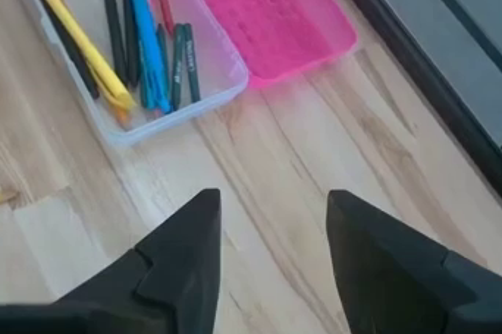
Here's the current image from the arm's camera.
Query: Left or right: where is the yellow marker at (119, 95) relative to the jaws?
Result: left
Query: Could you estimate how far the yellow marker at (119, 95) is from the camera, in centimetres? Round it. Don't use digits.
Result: thirty-eight centimetres
